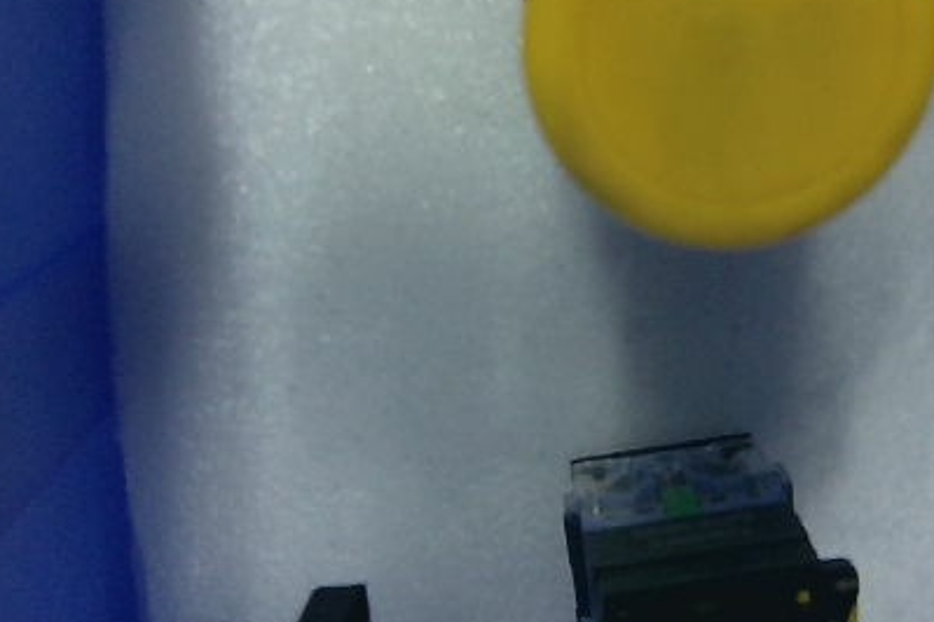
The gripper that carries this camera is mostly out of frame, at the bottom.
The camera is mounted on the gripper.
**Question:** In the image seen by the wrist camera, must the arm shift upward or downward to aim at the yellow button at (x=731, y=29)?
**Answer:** up

